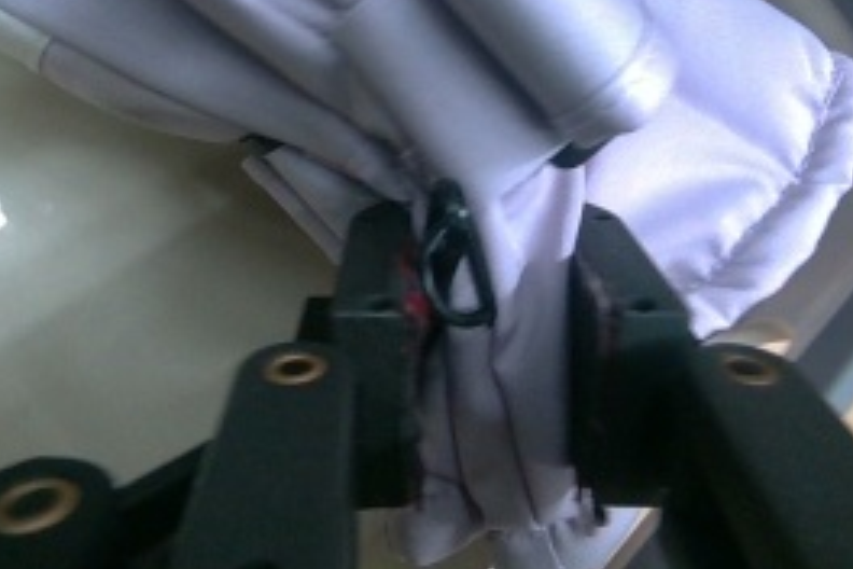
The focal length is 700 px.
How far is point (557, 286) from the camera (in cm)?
8.8
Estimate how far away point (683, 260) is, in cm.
10.6
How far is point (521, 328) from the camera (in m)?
0.088
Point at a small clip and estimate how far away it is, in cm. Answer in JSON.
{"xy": [450, 234], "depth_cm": 8.6}
